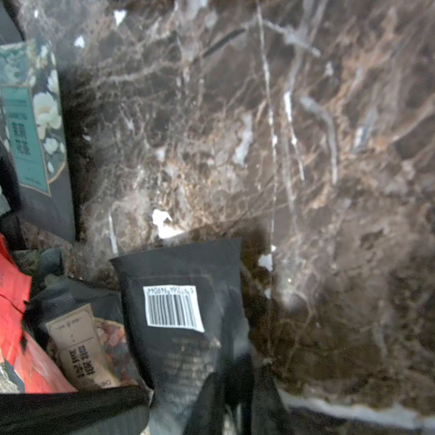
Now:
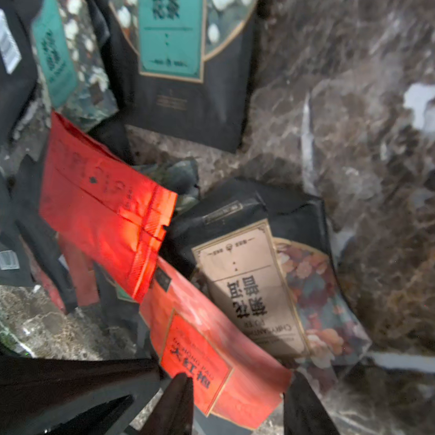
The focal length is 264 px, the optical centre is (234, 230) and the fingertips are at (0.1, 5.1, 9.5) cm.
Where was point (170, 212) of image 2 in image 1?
[27, 291]
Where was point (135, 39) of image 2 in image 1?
[13, 162]
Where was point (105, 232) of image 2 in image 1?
out of view
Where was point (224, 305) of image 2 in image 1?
[67, 367]
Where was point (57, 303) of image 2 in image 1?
out of view
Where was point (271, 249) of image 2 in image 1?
[93, 325]
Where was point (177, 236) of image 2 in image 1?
[38, 314]
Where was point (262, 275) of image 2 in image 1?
[89, 344]
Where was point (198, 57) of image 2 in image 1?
[45, 180]
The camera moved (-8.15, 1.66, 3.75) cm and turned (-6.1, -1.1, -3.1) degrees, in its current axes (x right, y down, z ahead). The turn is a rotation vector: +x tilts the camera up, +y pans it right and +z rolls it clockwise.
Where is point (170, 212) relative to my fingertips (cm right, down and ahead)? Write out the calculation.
Match in image 1: (27, 291)
Lens distortion: small
With the camera's turn undone = (27, 291) rotated by (6.1, 1.1, 3.1) degrees = (36, 251)
Parallax in x = 36 - 170 = -134 px
Pixels from centre = 36 - 234 = -198 px
Depth = (focal length * move right - pixels from centre * move ahead) / parallax = (264 * (-8.15) - (-198) * 3.75) / (-134) = (-2151.6 - (-742.5)) / (-134) = -1409.1 / (-134) = 10.5 cm
Right of the camera = (x - centre x) * depth / focal length = (170 - 234) * 10.5 / 264 = -2.5 cm
Down from the camera = (y - centre y) * depth / focal length = (212 - 230) * 10.5 / 264 = -0.7 cm
From the fingertips = (right, down, depth) - fingertips = (-2.5, -0.7, 10.5) - (0.1, 5.1, 9.5) = (-2.6, -5.8, 1.0) cm
Between the fingers? no
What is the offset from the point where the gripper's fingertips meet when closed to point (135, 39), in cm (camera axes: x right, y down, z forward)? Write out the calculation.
Match in image 1: (13, 162)
Lens distortion: small
With the camera's turn undone = (13, 162) rotated by (6.1, 1.1, 3.1) degrees = (19, 120)
Parallax in x = 19 - 135 = -116 px
Pixels from centre = 19 - 234 = -215 px
Depth = (focal length * move right - pixels from centre * move ahead) / parallax = (264 * (-8.15) - (-215) * 3.75) / (-116) = (-2151.6 - (-806.25)) / (-116) = -1345.35 / (-116) = 11.6 cm
Right of the camera ~ -4.4 cm
Down from the camera ~ -7.8 cm
From the fingertips = (right, down, depth) - fingertips = (-4.4, -7.8, 11.6) - (0.1, 5.1, 9.5) = (-4.5, -12.9, 2.1) cm
Between the fingers? no
